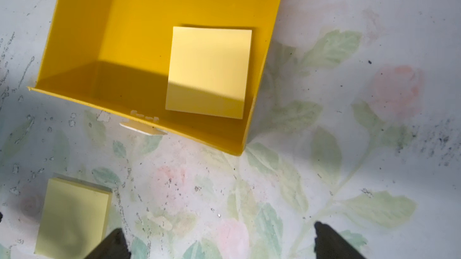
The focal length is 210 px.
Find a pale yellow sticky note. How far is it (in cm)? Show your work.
Location: (209, 53)
Endpoints: (170, 66), (247, 74)
Apparent size = sqrt((247 - 170)^2 + (74 - 66)^2) = 77 px
Physical size: about 7.6 cm
Depth = focal length * physical size / apparent size = 210 * 7.6 / 77 = 20.7 cm
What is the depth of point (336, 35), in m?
0.20
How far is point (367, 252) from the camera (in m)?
0.18
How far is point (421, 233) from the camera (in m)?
0.17
